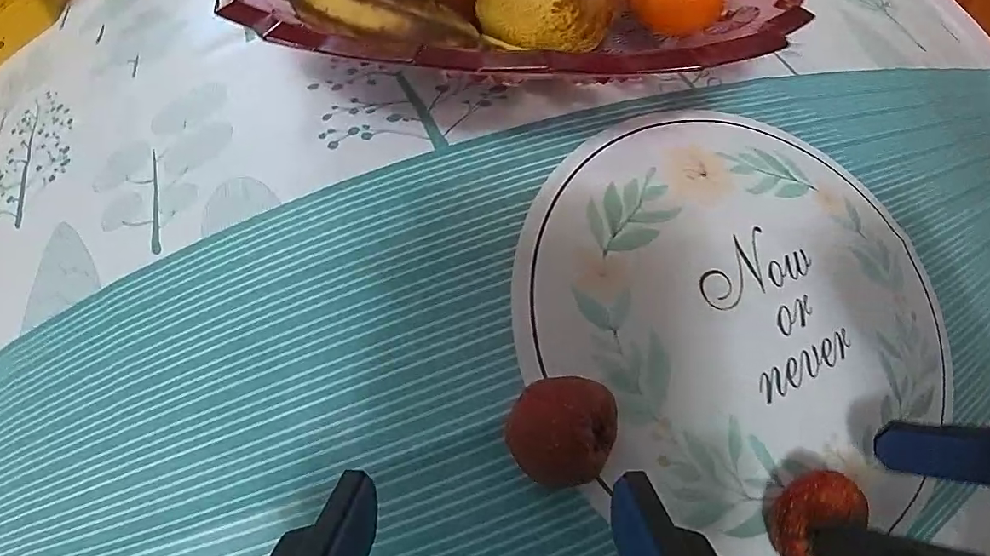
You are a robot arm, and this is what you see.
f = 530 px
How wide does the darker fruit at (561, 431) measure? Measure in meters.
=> 0.030
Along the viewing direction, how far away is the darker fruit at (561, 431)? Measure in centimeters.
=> 13.4
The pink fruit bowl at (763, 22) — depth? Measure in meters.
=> 0.148
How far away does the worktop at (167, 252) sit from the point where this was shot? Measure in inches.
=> 7.3
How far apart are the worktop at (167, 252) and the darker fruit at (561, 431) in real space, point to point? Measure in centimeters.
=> 17.2
